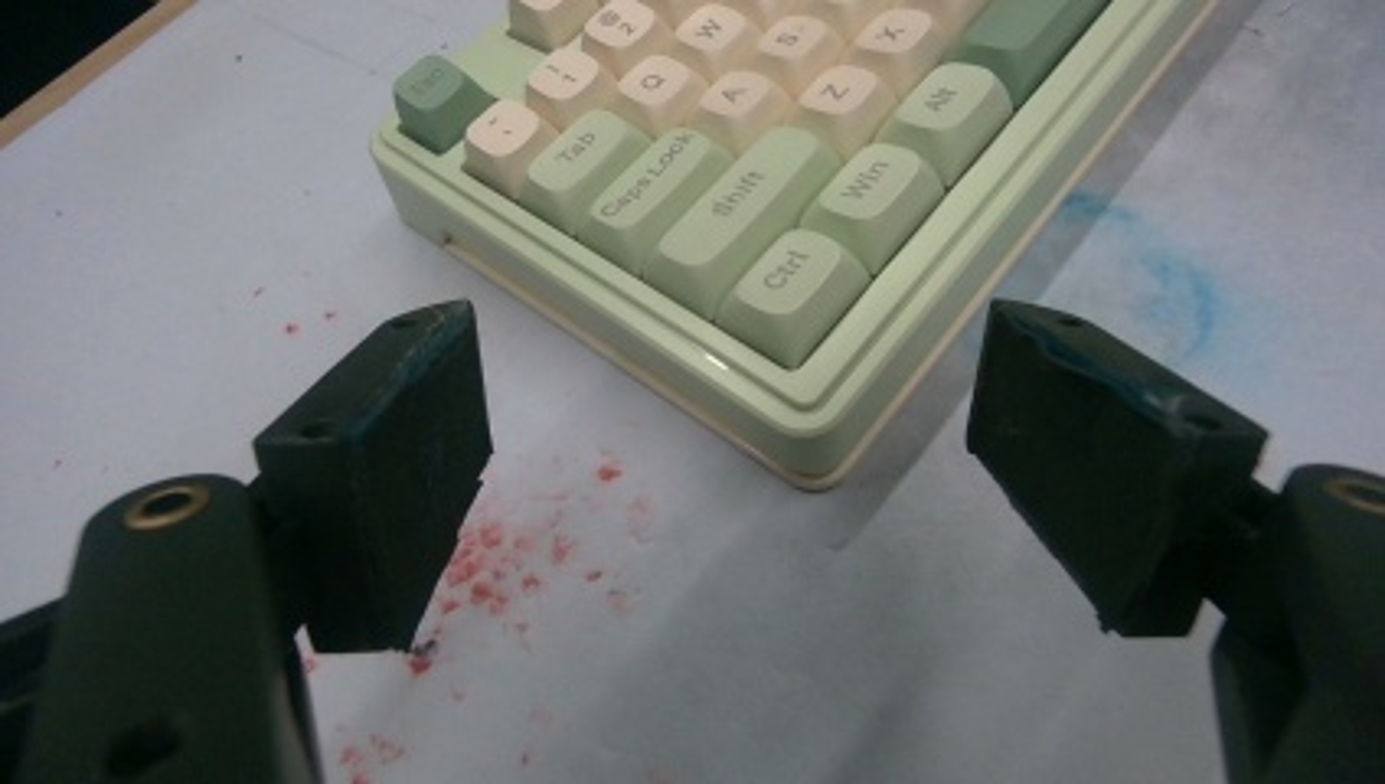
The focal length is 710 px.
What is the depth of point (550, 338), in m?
0.166
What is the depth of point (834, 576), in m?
0.122
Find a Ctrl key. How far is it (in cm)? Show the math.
Position in the image: (805, 282)
Endpoints: (753, 344), (834, 246)
Size in the image = sqrt((834 - 753)^2 + (344 - 246)^2) = 127 px
Physical size: about 2.1 cm
Depth = focal length * physical size / size in the image = 710 * 2.1 / 127 = 11.7 cm
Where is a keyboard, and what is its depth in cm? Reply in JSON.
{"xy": [752, 178], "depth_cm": 13.2}
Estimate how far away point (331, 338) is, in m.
0.186
